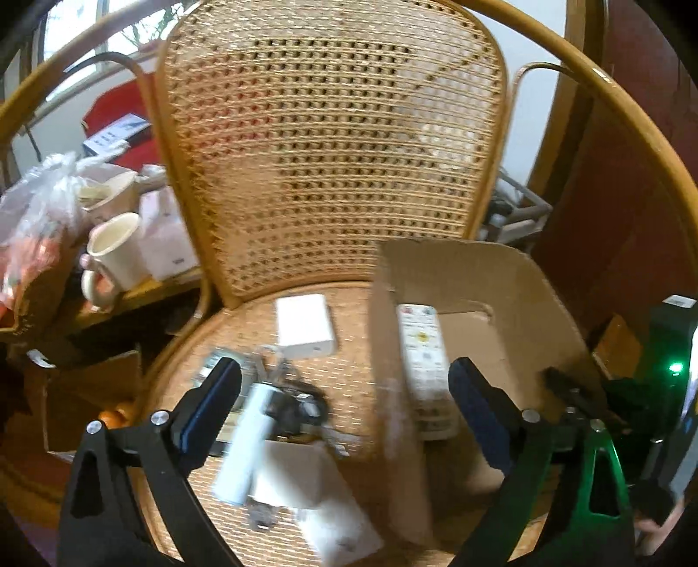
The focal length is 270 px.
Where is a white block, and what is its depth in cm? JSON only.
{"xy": [306, 325], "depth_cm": 27.2}
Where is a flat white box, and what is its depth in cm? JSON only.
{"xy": [332, 515], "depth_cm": 15.0}
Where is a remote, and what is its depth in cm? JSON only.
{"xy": [423, 362], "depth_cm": 24.5}
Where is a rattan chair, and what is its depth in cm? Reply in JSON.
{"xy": [332, 153], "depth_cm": 25.2}
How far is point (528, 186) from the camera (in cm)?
73.4
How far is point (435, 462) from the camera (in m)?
0.197
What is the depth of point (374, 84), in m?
0.214
